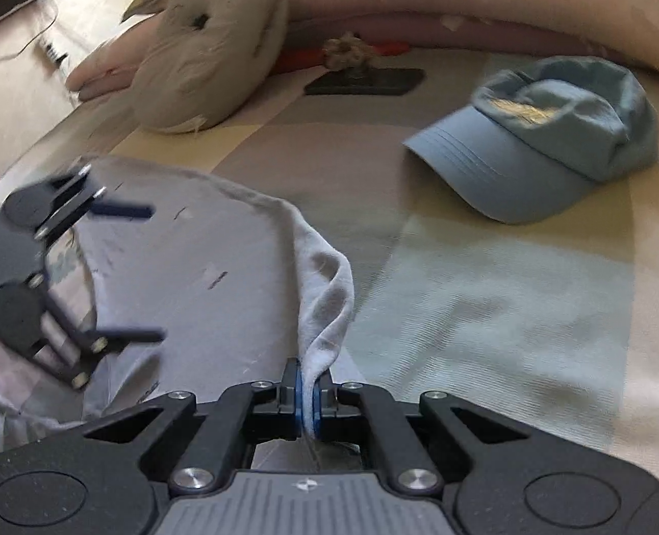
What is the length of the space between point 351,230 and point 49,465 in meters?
0.257

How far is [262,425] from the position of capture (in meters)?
0.094

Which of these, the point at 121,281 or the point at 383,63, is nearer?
the point at 121,281

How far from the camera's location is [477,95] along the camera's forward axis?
315 mm

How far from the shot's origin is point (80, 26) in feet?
4.793

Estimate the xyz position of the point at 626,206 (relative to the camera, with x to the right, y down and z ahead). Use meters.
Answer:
(0.237, -0.051, 0.231)

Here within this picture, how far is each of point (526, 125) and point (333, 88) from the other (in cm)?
28.3

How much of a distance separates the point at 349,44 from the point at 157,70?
0.341 meters

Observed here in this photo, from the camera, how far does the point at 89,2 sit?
1435 mm

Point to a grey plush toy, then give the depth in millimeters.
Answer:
(212, 64), 467 millimeters

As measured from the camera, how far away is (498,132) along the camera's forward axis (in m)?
0.267

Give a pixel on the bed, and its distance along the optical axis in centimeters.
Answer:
(499, 297), 21.9 centimeters

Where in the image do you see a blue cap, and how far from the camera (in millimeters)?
[550,155], 250 millimeters

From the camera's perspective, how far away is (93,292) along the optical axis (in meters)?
0.332

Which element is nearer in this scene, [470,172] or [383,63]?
[470,172]

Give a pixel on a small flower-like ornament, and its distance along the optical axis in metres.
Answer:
(345, 49), 0.445 metres

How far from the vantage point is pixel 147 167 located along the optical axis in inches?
19.10

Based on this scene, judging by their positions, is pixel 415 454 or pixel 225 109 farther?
pixel 225 109

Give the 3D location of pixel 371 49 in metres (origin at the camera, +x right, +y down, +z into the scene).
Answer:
(0.059, -0.292, 0.448)

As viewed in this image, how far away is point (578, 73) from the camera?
0.277 metres

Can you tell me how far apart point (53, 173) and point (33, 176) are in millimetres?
151
